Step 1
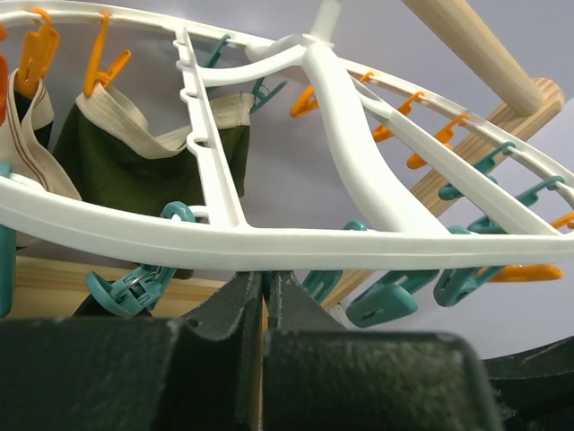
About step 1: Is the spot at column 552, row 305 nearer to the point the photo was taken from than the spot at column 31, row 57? no
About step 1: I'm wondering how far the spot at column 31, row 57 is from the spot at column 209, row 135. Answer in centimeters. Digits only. 21.7
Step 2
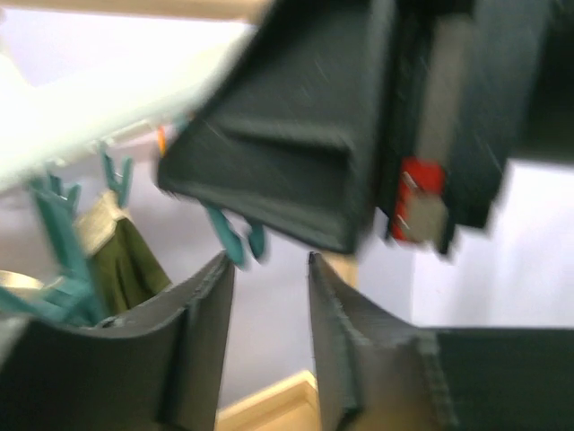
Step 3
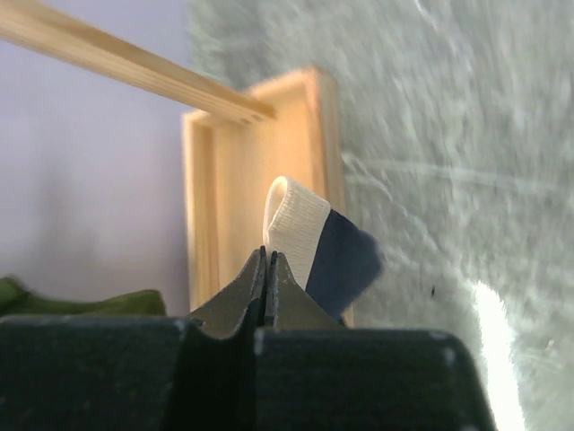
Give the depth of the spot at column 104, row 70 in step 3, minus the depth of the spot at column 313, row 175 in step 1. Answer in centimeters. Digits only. -24.1
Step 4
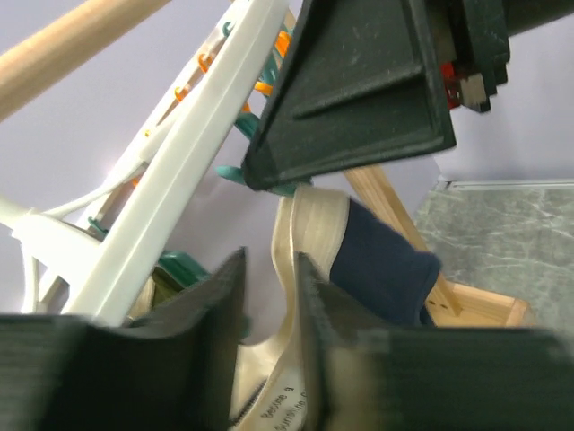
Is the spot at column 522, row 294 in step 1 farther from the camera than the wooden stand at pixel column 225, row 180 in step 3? yes
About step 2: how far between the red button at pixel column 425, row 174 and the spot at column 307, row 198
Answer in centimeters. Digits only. 3.0
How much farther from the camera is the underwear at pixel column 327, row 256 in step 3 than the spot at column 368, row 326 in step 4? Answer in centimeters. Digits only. 11.4
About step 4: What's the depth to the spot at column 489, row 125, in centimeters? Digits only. 66.0
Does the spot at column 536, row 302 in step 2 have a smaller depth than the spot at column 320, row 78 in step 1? no
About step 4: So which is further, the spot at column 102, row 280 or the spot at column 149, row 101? spot at column 149, row 101
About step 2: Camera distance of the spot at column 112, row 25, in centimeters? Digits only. 38.1
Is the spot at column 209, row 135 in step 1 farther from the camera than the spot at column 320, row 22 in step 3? no
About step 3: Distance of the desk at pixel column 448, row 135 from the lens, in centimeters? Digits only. 37.5
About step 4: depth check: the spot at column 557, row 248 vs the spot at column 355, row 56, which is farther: spot at column 557, row 248
